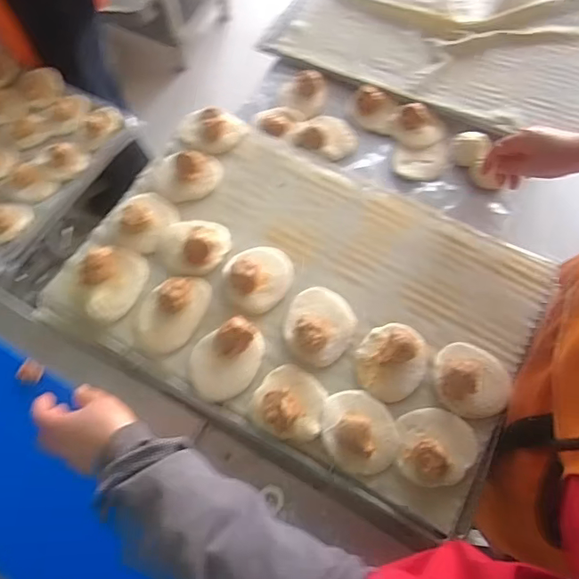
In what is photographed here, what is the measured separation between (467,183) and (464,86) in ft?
0.639

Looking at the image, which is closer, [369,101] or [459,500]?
[459,500]

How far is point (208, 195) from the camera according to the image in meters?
0.753

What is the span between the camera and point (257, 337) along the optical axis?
64.1 cm

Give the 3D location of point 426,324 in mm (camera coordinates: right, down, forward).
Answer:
(182, 47, 671)

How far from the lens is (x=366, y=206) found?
74.1 centimetres

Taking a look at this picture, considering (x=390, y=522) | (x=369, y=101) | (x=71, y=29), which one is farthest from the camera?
(x=71, y=29)

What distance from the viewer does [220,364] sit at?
2.047ft

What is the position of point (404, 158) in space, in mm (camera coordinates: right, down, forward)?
(193, -219, 840)

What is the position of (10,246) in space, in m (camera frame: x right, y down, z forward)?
(-0.513, -0.079, 0.925)

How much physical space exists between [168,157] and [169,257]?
0.171 metres

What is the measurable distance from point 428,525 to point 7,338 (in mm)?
572

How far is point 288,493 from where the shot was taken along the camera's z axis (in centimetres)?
59.4

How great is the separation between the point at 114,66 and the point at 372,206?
150.5 centimetres

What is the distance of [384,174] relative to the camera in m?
0.828

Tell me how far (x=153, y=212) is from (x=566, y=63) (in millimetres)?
771

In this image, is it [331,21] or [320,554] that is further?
[331,21]

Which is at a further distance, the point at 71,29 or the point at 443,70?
the point at 71,29

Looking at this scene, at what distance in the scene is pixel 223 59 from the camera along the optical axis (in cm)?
213.6

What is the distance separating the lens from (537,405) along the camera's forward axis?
545 mm

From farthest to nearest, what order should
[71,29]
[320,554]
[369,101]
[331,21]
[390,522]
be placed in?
[71,29] → [331,21] → [369,101] → [390,522] → [320,554]

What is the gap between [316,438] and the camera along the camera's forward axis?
0.603 meters

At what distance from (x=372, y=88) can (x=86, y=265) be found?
56.0cm
